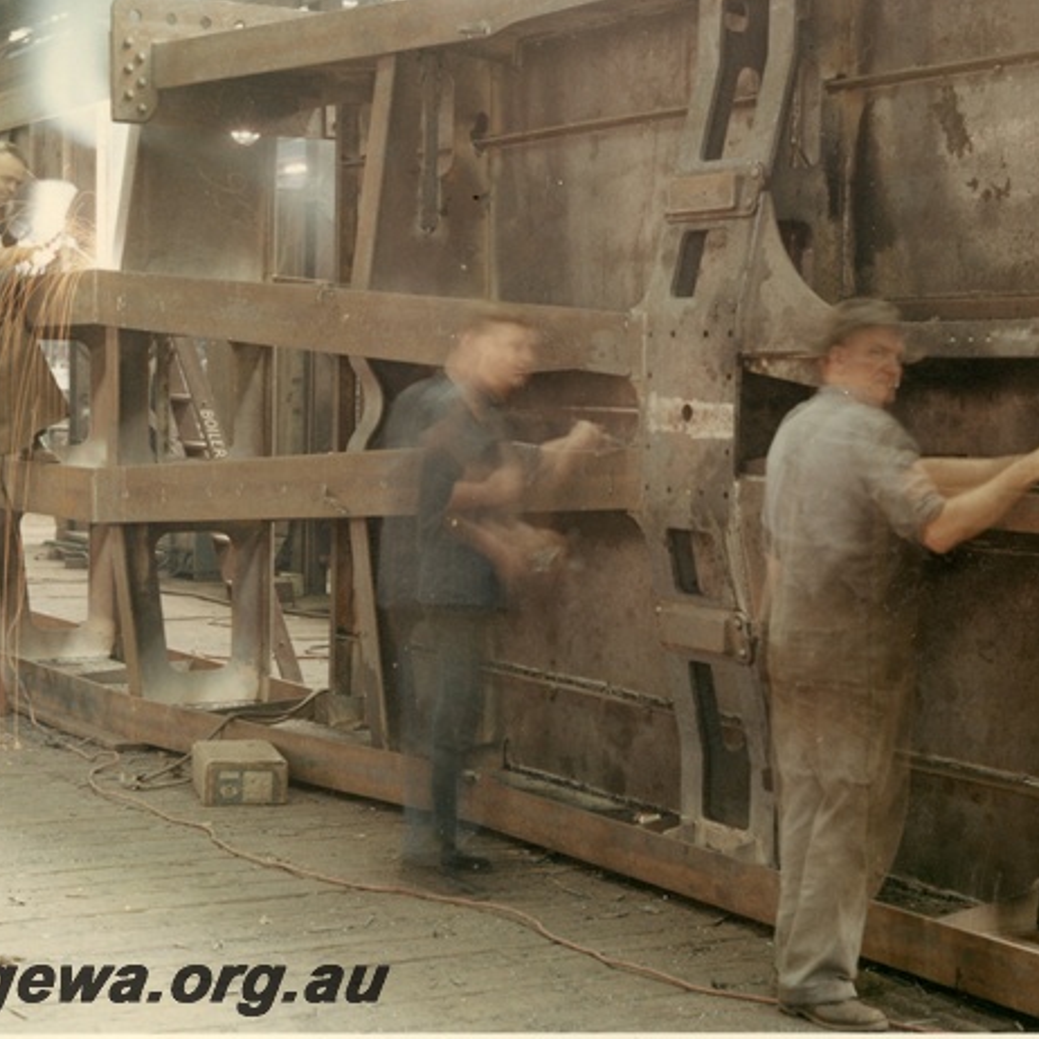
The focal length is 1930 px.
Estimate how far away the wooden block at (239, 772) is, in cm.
694.5
